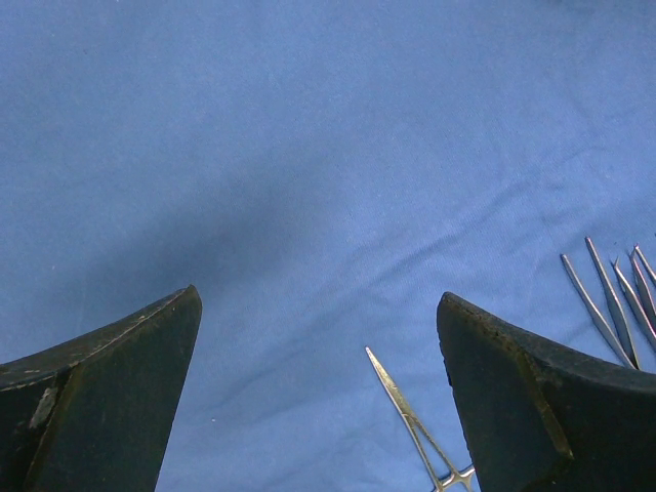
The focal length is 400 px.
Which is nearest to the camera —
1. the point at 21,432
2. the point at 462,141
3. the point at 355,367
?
the point at 21,432

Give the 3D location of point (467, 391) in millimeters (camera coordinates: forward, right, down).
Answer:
(116, 43, 41)

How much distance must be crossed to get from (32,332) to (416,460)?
26.4cm

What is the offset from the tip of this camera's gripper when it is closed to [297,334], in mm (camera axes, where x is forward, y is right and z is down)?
(103, -12, 35)

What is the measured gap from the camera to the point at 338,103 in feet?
0.740

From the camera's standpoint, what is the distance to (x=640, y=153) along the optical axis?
0.822 feet

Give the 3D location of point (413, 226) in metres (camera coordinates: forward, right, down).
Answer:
(0.245, 0.057, -0.014)

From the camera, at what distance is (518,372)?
0.086 meters

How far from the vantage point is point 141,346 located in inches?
4.06

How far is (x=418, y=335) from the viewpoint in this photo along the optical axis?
26.3cm

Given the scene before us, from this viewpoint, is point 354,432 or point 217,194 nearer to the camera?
point 217,194

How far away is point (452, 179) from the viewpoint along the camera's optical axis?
0.242 metres

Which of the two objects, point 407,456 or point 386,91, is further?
point 407,456

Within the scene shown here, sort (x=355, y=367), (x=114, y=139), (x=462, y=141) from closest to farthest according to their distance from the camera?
(x=114, y=139) < (x=462, y=141) < (x=355, y=367)

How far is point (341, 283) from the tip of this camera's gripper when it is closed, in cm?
10.0

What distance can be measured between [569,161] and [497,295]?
0.310 feet

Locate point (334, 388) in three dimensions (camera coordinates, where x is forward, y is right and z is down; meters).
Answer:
(0.263, 0.009, 0.092)

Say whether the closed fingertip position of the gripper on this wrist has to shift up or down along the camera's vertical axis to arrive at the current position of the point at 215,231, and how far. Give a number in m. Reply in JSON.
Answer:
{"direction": "up", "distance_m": 0.029}

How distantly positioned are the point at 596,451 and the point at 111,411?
93mm

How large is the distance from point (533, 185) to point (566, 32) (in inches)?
3.48

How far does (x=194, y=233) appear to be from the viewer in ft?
0.760

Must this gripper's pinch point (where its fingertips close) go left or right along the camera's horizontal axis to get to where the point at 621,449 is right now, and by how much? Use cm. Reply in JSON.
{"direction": "right", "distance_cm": 4.6}

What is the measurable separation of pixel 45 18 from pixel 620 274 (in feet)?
1.217

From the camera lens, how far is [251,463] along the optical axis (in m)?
0.268

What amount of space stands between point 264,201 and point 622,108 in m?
0.225

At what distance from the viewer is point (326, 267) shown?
9.64 inches

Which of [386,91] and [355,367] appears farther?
[355,367]
